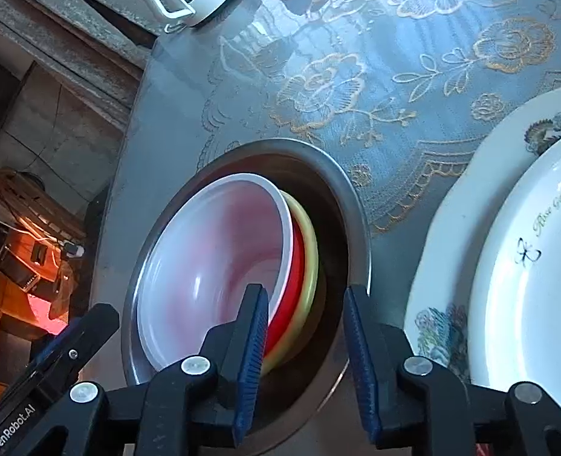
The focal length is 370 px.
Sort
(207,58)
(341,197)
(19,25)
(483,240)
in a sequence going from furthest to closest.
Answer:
1. (19,25)
2. (207,58)
3. (341,197)
4. (483,240)

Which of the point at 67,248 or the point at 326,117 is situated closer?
the point at 326,117

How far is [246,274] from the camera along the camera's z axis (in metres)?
0.218

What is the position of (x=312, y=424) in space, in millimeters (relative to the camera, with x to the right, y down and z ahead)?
(15, 104, 176)

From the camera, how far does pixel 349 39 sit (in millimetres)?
291

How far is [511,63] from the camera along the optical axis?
0.180 metres

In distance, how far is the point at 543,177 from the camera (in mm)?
110

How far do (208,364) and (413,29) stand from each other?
0.903 ft

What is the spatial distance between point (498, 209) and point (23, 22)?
1.292m

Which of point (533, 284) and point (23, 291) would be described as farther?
point (23, 291)

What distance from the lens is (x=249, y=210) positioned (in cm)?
20.0

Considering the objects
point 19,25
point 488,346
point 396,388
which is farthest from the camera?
point 19,25

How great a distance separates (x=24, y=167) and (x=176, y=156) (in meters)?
1.529

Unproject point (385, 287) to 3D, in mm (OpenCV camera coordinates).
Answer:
(53, 31, 183)

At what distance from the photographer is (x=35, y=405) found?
0.125 m

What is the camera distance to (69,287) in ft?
5.153

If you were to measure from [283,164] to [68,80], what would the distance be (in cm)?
119.7

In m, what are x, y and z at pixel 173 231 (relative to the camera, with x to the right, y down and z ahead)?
(-0.064, 0.003, 0.218)

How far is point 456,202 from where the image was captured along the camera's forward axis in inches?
5.15

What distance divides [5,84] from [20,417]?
1.492 m

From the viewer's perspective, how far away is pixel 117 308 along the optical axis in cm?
35.2

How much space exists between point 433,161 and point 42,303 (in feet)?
8.203

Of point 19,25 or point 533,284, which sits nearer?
point 533,284
